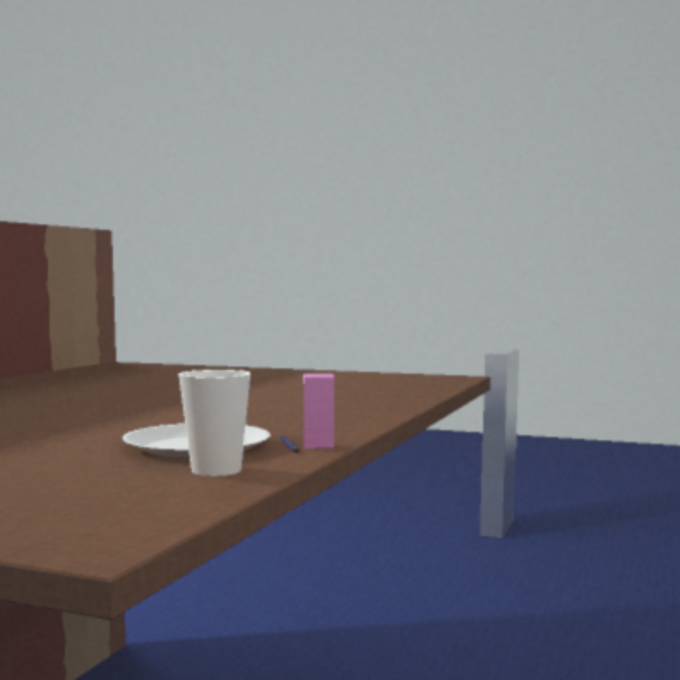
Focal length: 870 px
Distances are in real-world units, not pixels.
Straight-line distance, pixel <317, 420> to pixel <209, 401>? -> 19 cm
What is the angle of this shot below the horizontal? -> 4°
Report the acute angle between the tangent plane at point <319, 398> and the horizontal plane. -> 90°
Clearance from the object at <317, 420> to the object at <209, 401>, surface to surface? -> 11 cm
